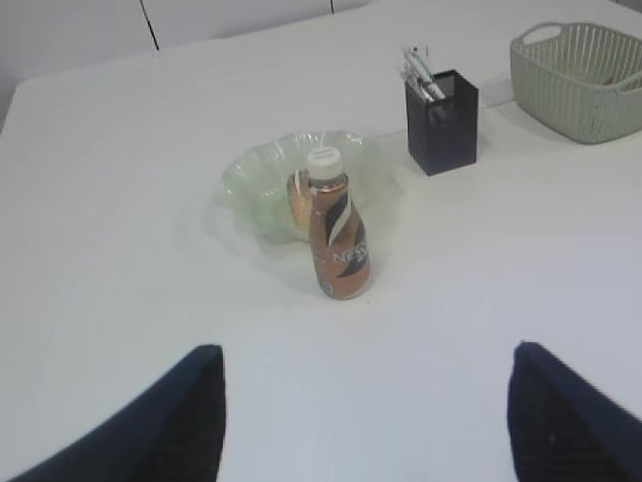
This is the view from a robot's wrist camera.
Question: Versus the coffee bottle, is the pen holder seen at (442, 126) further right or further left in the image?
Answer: right

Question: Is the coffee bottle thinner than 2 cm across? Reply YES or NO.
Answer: NO

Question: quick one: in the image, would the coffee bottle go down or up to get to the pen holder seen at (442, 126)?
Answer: up

